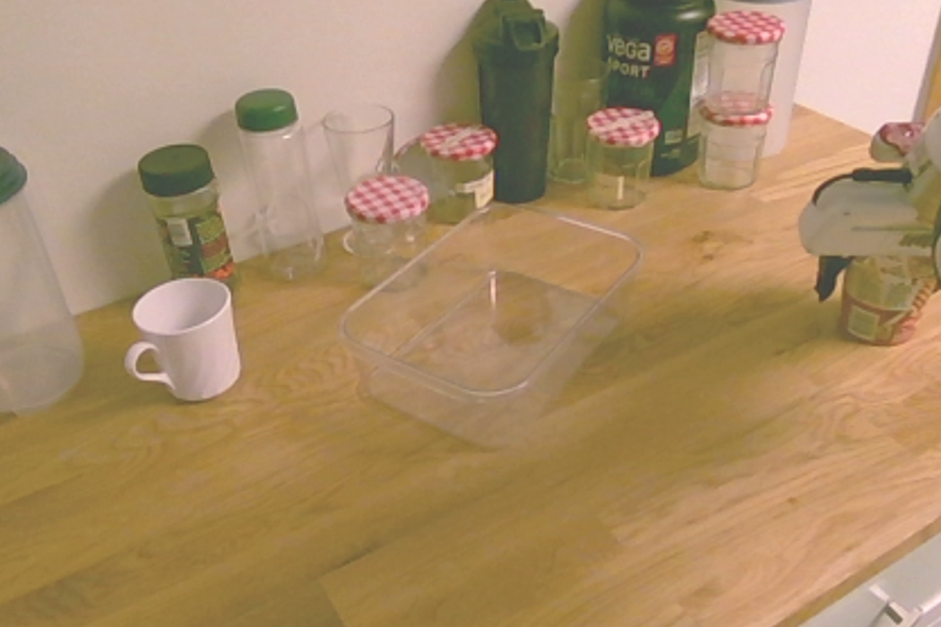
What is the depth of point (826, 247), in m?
0.74
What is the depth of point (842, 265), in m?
0.78
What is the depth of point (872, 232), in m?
0.72
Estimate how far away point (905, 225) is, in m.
0.72
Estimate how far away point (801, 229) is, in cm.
74.6
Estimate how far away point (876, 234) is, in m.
0.72
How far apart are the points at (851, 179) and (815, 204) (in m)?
0.05
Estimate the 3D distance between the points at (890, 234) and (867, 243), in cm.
1.9
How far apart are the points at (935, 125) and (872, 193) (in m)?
0.07
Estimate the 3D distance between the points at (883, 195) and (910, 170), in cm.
2.6
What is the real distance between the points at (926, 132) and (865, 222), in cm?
8.5
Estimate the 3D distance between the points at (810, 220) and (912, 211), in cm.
7.4
